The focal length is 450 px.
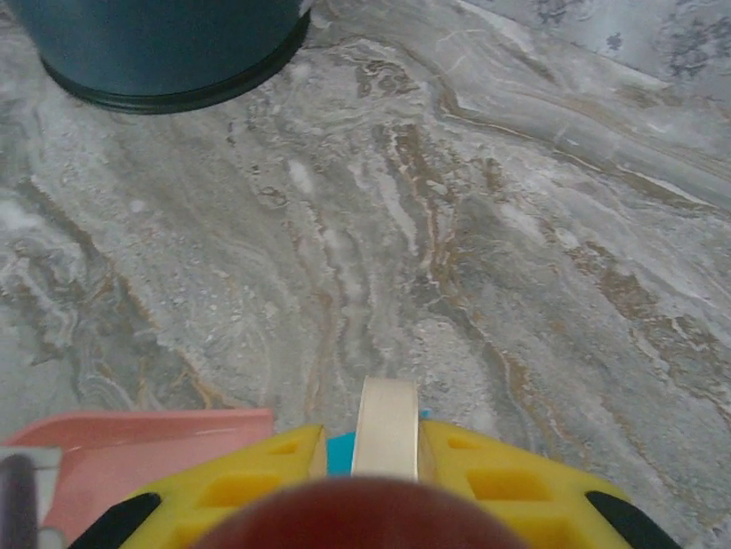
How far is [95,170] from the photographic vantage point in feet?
1.05

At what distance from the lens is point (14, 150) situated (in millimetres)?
329

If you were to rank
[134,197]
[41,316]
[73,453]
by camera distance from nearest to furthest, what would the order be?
1. [73,453]
2. [41,316]
3. [134,197]

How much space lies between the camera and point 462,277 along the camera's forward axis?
28.3 cm

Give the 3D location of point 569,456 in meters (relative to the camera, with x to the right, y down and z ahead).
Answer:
(0.107, 0.096, 0.234)

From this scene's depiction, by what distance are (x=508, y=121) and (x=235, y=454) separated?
13.18 inches

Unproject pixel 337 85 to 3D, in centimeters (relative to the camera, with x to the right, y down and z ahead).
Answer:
(-2.4, -15.4, 36.2)

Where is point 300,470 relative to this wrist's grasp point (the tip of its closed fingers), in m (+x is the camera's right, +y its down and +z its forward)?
(-0.012, -0.004, -0.023)

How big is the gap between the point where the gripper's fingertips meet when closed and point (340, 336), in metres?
0.17

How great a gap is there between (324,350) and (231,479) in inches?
7.41

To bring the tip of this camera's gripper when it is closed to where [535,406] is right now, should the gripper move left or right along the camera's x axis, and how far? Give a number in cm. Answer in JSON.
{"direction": "right", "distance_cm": 9.2}

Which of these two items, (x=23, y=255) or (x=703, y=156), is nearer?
(x=23, y=255)

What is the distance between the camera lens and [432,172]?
0.32 metres

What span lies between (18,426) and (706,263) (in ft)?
1.39

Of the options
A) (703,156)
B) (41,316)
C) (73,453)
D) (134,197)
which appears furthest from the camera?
(703,156)

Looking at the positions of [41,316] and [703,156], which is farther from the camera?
[703,156]

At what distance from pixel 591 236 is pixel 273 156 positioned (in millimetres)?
229

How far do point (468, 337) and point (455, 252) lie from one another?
59 millimetres

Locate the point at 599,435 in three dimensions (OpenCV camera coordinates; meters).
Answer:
(0.125, 0.086, 0.239)

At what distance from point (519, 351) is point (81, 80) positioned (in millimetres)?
368

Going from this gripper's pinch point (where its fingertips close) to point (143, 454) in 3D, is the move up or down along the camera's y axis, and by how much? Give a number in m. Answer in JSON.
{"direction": "down", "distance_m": 0.056}

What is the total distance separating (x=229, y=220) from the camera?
11.86 inches

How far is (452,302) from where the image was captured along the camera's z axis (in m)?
0.28

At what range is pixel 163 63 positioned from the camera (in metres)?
0.32

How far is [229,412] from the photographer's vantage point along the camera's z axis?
0.24 metres

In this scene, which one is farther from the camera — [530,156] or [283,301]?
[530,156]

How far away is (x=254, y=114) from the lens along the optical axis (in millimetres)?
347
